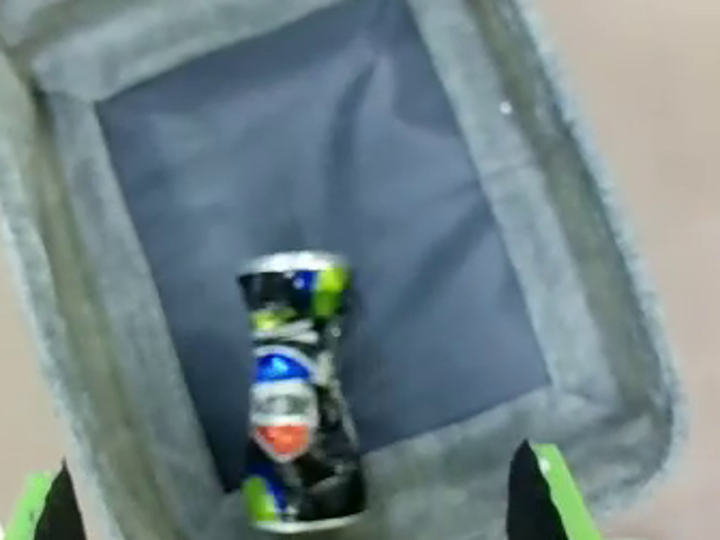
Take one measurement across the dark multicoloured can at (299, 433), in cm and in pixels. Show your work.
Actual size ~ 11.2 cm
Edge pixels: (286, 254), (307, 530)
Apparent size = sqrt((307 - 286)**2 + (530 - 254)**2) = 277 px
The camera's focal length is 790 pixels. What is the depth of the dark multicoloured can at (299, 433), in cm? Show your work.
Depth = focal length * actual size / apparent size = 790 * 11.2 / 277 = 31.9 cm
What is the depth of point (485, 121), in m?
0.348
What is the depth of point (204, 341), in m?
0.367
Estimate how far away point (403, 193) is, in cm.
35.6
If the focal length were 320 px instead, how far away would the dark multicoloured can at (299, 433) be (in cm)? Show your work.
Depth = focal length * actual size / apparent size = 320 * 11.2 / 277 = 12.9 cm
